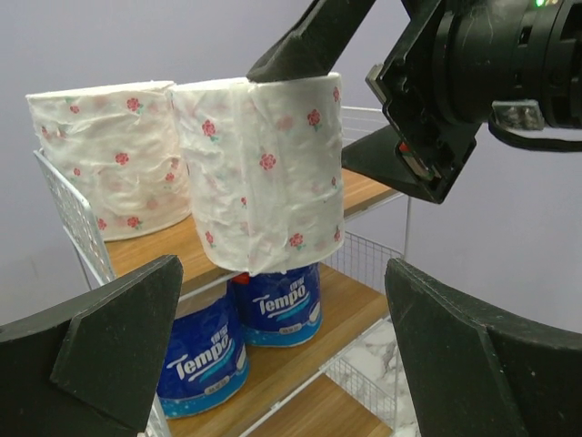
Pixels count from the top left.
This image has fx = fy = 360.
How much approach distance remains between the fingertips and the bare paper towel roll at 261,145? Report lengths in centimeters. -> 7.6
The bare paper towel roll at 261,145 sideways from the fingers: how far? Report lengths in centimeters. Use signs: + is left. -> 1.1
